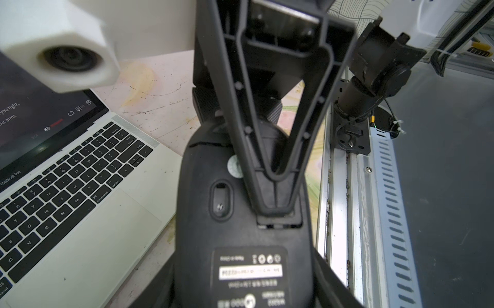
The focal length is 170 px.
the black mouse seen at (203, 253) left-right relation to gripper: left
